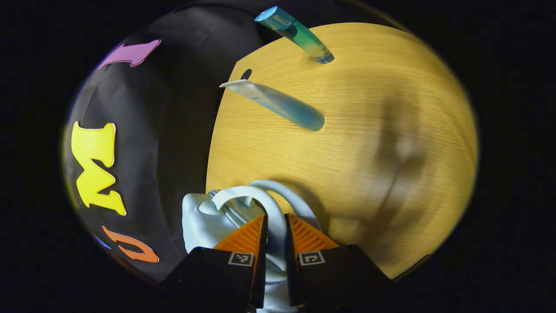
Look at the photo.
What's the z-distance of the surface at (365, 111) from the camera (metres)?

About 0.144 m

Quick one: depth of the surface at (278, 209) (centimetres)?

About 12.8 cm

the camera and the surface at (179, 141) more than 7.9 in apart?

Yes

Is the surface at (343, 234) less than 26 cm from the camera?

Yes

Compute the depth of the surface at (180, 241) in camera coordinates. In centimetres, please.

About 36.1 cm

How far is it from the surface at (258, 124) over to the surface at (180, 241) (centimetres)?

About 60.8 cm

